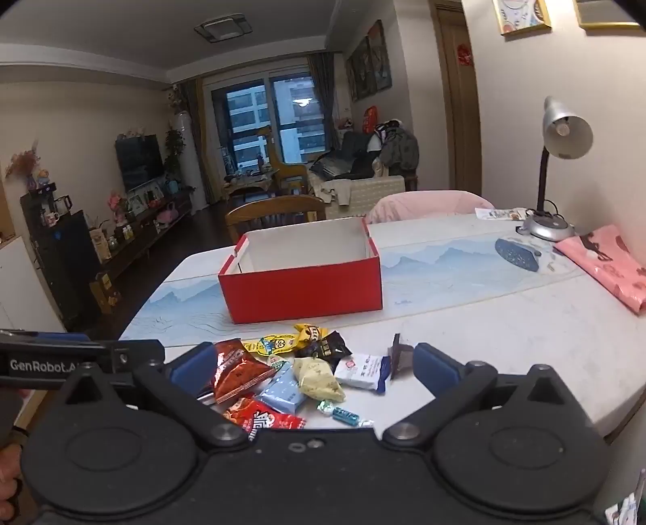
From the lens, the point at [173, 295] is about 693 mm away.
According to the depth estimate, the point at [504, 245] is 681 mm from the camera.
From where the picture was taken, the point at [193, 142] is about 4417 mm away.
